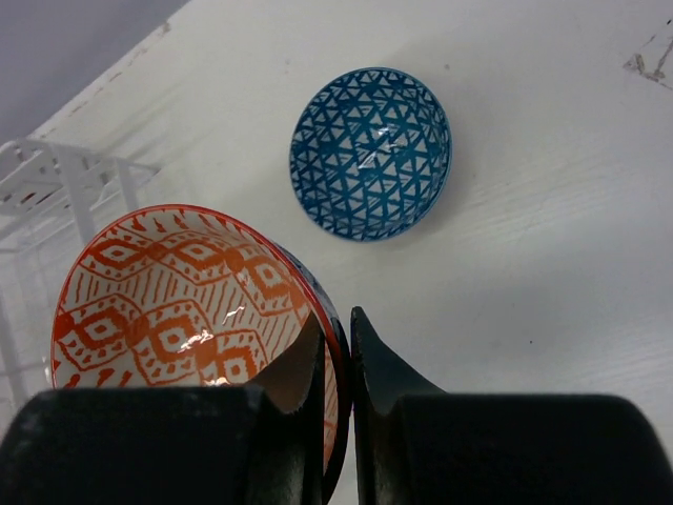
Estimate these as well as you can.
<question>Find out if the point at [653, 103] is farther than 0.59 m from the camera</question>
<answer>No.</answer>
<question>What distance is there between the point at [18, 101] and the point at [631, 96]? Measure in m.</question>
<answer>Around 0.626 m.</answer>
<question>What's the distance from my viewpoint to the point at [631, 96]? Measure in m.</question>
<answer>Around 0.266 m.</answer>
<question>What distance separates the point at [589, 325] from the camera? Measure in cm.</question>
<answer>Around 27.9 cm.</answer>
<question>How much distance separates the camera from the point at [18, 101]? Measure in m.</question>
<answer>Around 0.490 m.</answer>
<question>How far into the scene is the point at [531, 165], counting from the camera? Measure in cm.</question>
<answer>Around 29.0 cm.</answer>
